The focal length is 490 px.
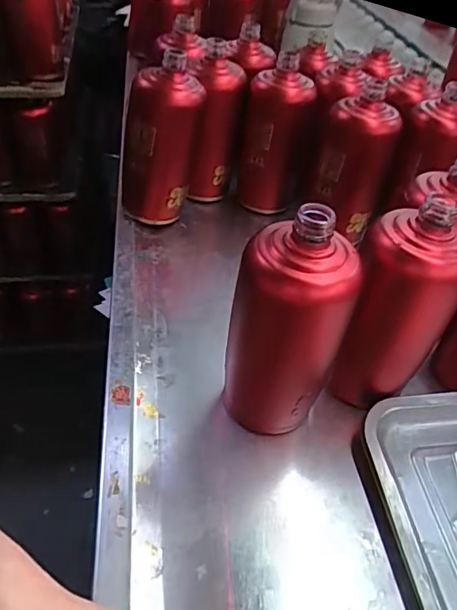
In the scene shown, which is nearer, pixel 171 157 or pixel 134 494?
pixel 134 494

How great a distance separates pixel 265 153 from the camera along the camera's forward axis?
62.0 centimetres

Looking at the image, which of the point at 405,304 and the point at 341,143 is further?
the point at 341,143

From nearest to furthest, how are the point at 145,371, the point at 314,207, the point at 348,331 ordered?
the point at 314,207 < the point at 348,331 < the point at 145,371

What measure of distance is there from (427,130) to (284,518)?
1.506ft

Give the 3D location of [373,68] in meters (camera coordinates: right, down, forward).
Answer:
(0.212, -0.346, 0.714)

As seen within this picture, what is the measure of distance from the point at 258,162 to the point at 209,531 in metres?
0.452

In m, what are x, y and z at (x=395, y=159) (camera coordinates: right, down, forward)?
(0.197, -0.171, 0.576)

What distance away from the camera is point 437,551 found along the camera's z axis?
1.150 feet

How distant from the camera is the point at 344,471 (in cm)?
39.3

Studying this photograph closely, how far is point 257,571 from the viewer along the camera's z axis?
331mm

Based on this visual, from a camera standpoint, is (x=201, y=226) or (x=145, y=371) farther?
(x=201, y=226)

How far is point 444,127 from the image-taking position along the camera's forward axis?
22.12 inches

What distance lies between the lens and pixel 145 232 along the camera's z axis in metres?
0.605

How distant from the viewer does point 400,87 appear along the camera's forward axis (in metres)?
0.645

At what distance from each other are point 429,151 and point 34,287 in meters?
0.888

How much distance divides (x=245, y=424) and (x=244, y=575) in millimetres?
112

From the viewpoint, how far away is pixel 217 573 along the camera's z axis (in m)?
0.328

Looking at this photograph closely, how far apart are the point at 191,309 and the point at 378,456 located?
0.237 m

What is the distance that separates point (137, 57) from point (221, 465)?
0.942 metres

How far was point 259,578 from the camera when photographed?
0.328 metres

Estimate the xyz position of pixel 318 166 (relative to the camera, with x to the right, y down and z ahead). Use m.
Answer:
(0.105, -0.161, 0.570)

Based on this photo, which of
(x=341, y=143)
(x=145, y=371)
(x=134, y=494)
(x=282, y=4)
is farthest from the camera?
(x=282, y=4)
